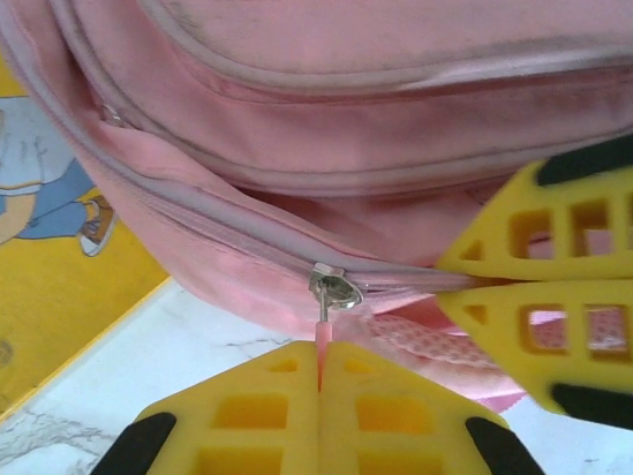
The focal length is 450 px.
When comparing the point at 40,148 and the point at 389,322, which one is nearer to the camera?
the point at 389,322

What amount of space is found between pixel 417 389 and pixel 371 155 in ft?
0.281

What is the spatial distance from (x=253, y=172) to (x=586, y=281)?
0.301 ft

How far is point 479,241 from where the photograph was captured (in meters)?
0.106

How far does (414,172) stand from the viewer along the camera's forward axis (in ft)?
0.471

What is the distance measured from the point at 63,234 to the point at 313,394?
0.132 metres

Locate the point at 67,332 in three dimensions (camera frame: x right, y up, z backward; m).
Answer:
(-0.088, -0.033, -0.158)

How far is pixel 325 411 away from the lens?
0.219ft

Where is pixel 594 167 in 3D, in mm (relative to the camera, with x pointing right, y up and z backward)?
(54, 14, -86)

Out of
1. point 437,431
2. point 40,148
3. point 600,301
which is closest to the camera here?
point 437,431

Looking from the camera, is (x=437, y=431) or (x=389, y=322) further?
(x=389, y=322)

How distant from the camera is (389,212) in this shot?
0.146m

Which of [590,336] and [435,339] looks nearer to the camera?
[590,336]

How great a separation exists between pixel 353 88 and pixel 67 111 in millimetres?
80

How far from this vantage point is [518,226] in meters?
0.101

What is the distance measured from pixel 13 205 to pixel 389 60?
0.140 m

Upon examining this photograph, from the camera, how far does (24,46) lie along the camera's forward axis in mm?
125

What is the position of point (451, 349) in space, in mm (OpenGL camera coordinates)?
(37, -30, -123)

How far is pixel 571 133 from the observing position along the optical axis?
148 mm

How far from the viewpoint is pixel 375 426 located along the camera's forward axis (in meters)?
0.074

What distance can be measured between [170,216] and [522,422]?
18.4 cm

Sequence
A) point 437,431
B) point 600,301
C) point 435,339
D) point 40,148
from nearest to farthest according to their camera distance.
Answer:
point 437,431 → point 600,301 → point 435,339 → point 40,148

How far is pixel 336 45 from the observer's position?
12.7 centimetres
